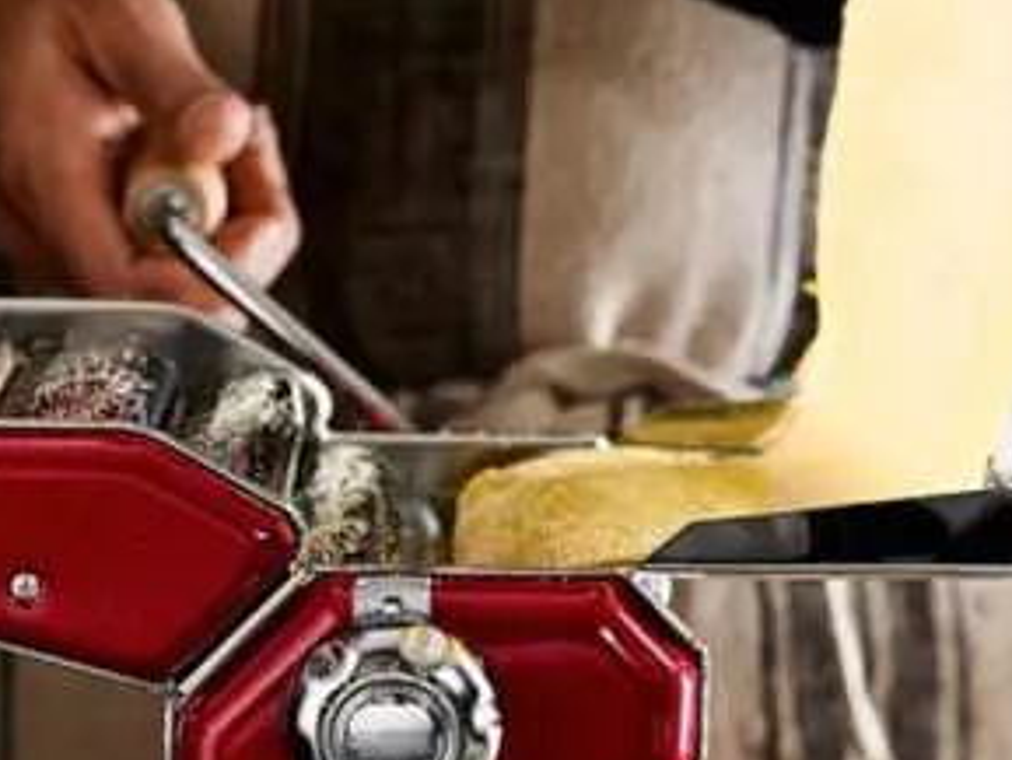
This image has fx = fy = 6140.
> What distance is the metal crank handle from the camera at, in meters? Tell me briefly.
Around 1.67 m.
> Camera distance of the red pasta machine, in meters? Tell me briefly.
1.48 m.
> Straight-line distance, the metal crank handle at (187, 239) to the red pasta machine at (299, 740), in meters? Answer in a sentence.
It comes to 0.24 m.
